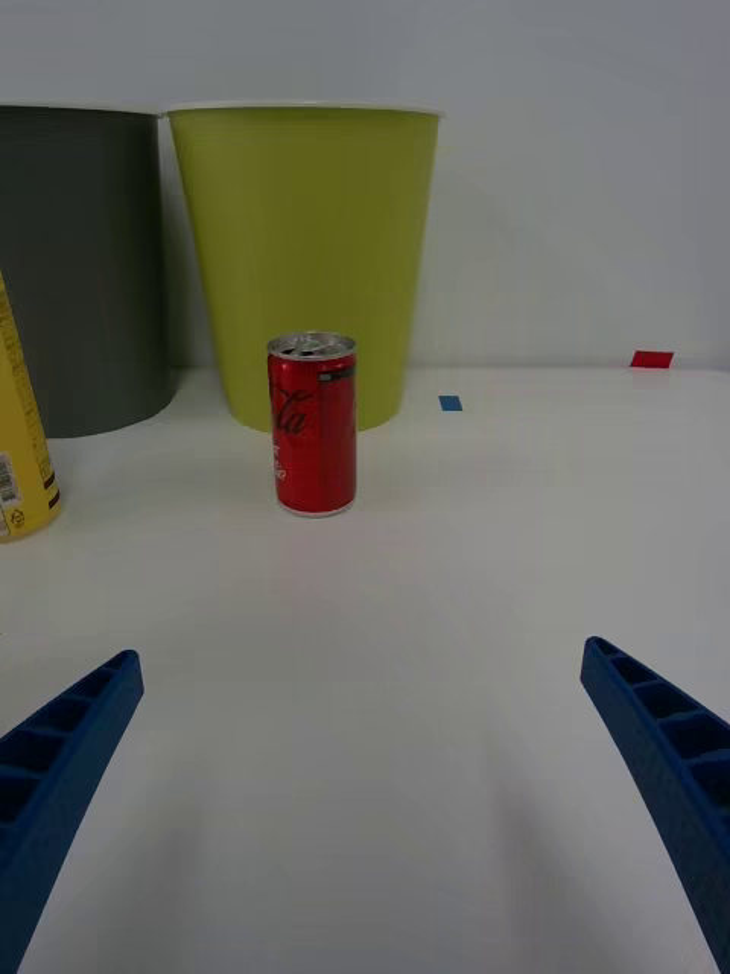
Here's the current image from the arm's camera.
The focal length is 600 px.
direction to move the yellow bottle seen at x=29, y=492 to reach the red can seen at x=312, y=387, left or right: right
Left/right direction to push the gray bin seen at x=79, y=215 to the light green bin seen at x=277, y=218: right.
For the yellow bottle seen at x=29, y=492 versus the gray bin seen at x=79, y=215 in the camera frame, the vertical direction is down.
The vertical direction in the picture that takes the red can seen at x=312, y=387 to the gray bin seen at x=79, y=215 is up.
